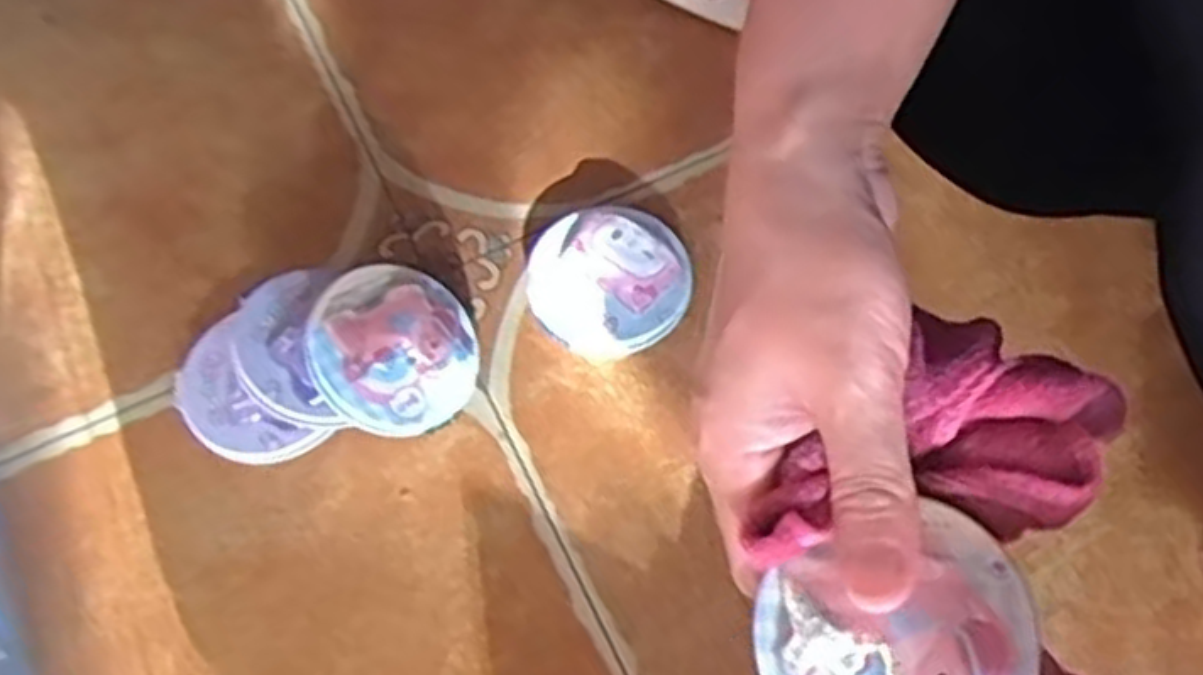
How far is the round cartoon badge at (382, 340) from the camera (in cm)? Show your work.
Endpoints: (304, 351), (479, 351)
Physical span: about 7.1 cm
Apparent span = 479 - 304 = 175 px
Focal length: about 1120 px
Distance = focal length * physical span / apparent span = 1120 * 7.1 / 175 = 45.4 cm
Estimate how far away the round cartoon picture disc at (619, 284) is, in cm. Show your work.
Endpoints: (524, 280), (693, 280)
Physical span: about 7.4 cm
Apparent span = 693 - 524 = 169 px
Distance = focal length * physical span / apparent span = 1120 * 7.4 / 169 = 49.0 cm
